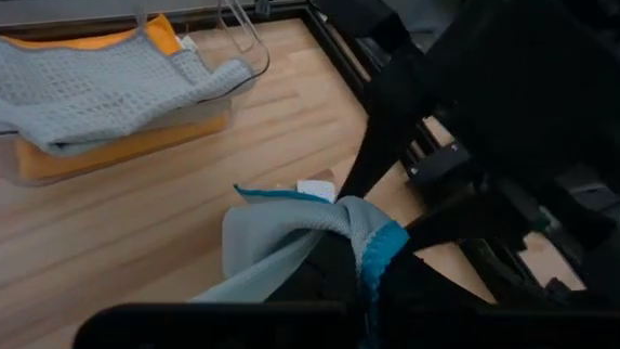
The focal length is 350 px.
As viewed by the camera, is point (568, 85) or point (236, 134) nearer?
point (568, 85)

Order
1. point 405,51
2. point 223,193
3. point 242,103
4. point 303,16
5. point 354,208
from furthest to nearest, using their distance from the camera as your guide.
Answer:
point 303,16
point 242,103
point 223,193
point 405,51
point 354,208

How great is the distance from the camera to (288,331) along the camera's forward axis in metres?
0.034

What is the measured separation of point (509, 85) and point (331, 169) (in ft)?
1.129

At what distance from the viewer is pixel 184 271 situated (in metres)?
0.338

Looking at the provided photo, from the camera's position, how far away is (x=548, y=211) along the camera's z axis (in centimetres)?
14.3

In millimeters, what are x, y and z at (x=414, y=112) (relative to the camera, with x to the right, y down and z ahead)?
(46, -27, 151)

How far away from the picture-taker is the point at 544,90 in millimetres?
116

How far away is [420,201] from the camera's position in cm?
49.9

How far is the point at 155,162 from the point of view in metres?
0.374

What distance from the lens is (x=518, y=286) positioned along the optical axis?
44.2 centimetres

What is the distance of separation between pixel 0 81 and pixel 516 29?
1.194 ft

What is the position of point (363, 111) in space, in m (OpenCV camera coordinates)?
(0.081, -0.097, 0.534)

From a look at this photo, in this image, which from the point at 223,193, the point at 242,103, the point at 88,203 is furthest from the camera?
the point at 242,103

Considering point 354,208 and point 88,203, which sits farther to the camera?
point 88,203

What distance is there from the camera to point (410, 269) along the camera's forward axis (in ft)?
0.229

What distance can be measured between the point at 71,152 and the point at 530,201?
0.282m

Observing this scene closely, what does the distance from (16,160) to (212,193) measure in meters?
0.174

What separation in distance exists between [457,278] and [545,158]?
382mm

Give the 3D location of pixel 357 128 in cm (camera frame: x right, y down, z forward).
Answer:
(7.0, -6.7, 51.4)

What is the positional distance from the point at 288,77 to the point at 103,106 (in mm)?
277

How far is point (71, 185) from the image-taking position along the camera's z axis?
0.334 meters

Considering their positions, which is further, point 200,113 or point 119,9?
point 119,9
